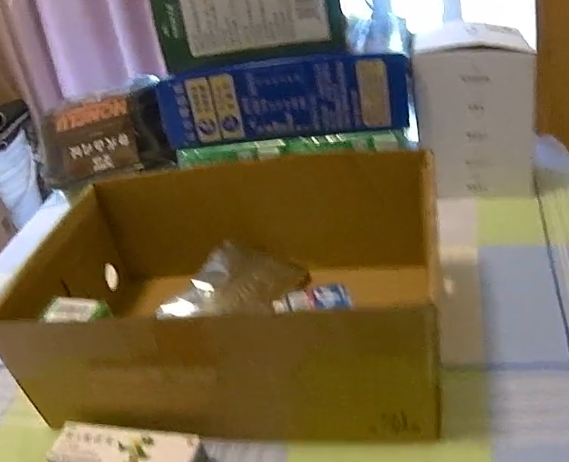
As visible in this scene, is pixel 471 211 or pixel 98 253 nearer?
pixel 98 253

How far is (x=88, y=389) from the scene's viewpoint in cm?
40.8

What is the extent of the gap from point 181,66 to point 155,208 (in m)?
0.17

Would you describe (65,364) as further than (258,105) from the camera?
No

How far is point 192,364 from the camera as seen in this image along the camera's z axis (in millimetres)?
373

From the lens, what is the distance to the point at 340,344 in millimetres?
340

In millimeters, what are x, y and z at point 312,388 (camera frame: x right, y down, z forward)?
(19, 103, 365)

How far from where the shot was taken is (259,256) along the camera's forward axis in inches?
21.05

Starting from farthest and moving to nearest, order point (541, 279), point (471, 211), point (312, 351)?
point (471, 211) > point (541, 279) > point (312, 351)

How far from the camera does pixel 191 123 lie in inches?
25.47

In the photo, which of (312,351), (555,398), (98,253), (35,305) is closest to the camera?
(312,351)

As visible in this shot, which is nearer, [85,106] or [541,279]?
[541,279]

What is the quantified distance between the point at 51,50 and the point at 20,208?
508 mm

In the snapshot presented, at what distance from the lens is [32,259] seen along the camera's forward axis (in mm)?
456

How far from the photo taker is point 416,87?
0.59 metres

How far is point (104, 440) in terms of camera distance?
1.300 ft

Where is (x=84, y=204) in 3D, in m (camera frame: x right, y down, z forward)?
(-0.195, -0.032, 0.536)

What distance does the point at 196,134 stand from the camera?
654mm

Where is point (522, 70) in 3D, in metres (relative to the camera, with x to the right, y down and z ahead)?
(0.245, -0.181, 0.554)

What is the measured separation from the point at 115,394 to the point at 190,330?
4.02 inches

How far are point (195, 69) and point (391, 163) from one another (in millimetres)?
257

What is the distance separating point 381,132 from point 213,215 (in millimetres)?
204

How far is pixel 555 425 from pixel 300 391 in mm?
188
